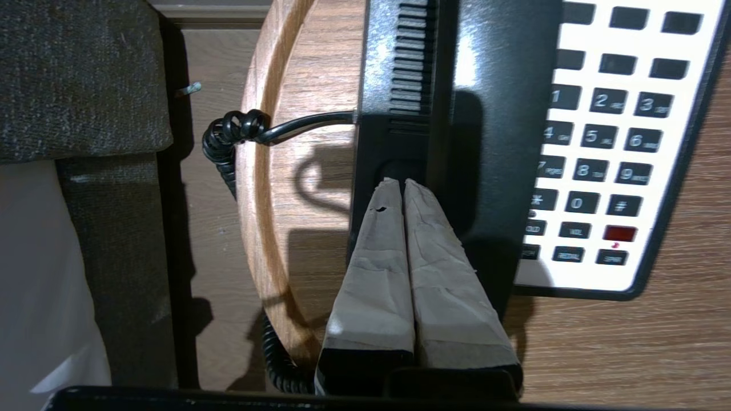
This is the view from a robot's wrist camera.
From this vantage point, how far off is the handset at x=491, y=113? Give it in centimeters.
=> About 14.8 cm.
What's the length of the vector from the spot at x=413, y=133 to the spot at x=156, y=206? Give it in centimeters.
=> About 64.4 cm.
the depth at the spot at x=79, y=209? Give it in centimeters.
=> About 47.1 cm.
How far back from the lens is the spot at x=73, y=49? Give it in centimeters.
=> About 42.2 cm.
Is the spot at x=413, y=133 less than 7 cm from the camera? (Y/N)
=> N.
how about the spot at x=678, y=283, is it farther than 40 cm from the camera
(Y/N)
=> N.
